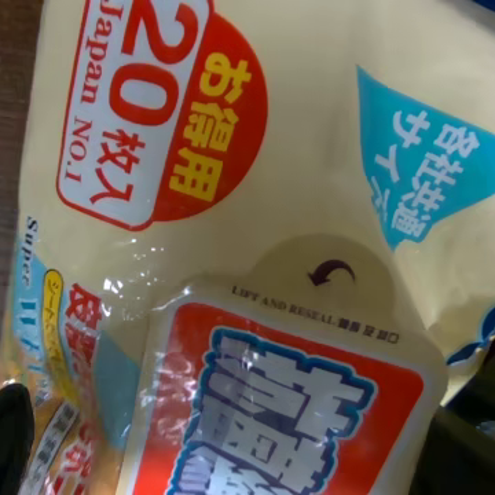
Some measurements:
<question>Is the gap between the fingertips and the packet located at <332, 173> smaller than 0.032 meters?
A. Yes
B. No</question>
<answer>B</answer>
